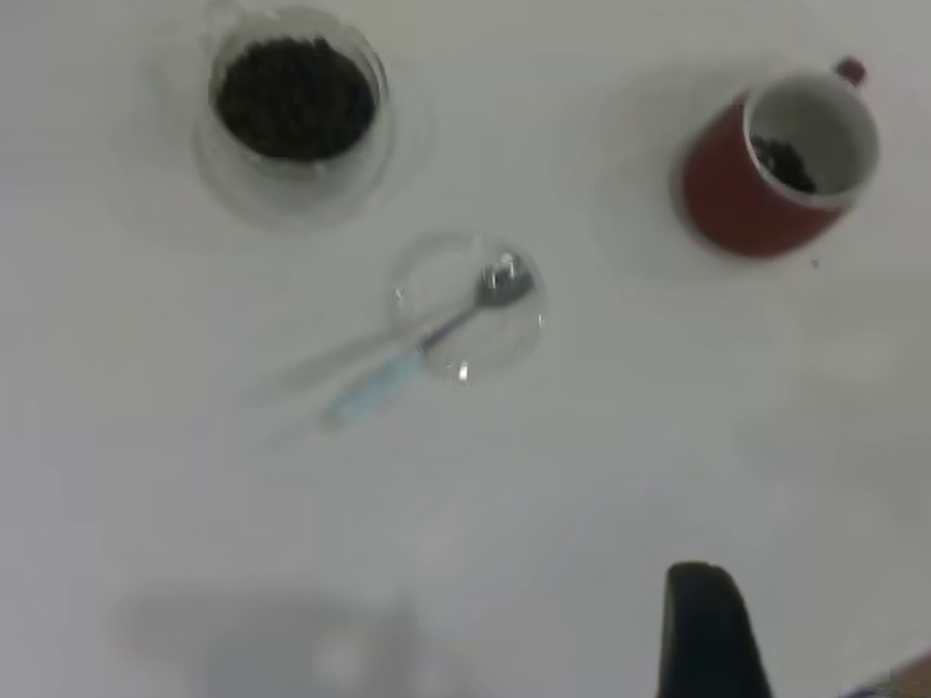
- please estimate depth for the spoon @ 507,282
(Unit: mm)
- around 571 mm
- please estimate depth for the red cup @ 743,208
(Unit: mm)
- around 535 mm
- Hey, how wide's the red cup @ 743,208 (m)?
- around 0.11 m
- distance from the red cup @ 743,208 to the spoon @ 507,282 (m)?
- around 0.14 m
